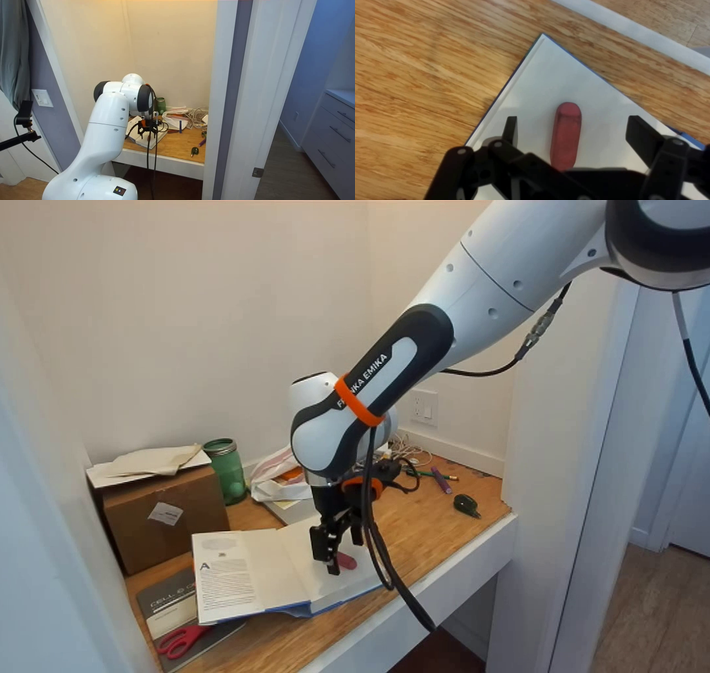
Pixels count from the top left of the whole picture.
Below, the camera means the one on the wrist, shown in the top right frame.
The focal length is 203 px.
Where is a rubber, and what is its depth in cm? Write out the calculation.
Location: (566, 136)
Edge pixels: (552, 134), (579, 138)
Span in pixels = sqrt((579 - 552)**2 + (138 - 134)**2) = 27 px
Physical span ~ 2.2 cm
Depth = focal length * physical span / span in pixels = 203 * 2.2 / 27 = 16.5 cm
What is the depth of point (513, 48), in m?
0.189
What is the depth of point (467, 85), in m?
0.193
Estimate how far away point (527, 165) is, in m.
0.090
